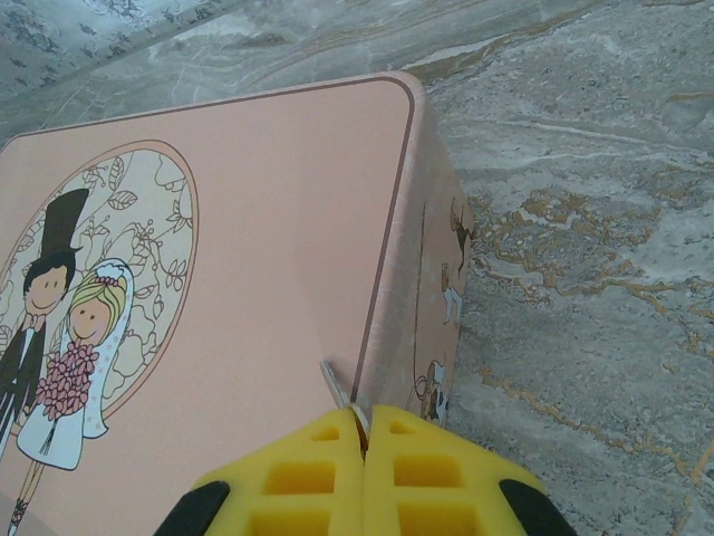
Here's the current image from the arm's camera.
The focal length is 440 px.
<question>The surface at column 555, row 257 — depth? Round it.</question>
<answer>~18 centimeters</answer>
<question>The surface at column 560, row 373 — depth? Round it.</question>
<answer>~16 centimeters</answer>
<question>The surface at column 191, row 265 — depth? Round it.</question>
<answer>~14 centimeters</answer>
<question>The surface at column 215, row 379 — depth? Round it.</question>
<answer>~12 centimeters</answer>
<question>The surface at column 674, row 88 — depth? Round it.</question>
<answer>~18 centimeters</answer>
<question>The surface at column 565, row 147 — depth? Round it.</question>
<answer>~19 centimeters</answer>
